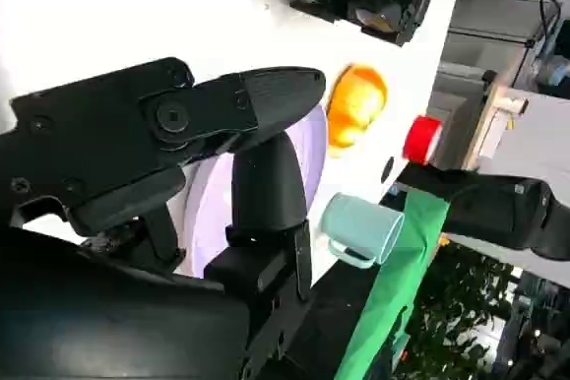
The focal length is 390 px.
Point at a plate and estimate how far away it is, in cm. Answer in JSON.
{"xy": [198, 217], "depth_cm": 27.5}
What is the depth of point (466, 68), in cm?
208.0
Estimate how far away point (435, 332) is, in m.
4.01
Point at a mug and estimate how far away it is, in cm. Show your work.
Position in the image: (361, 230)
Endpoints: (320, 219), (394, 245)
Apparent size = √((394 − 320)² + (245 − 219)²) = 78 px
Real size ≈ 11.4 cm
Depth = focal length × real size / apparent size = 390 × 11.4 / 78 = 57.0 cm
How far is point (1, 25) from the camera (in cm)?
14.7
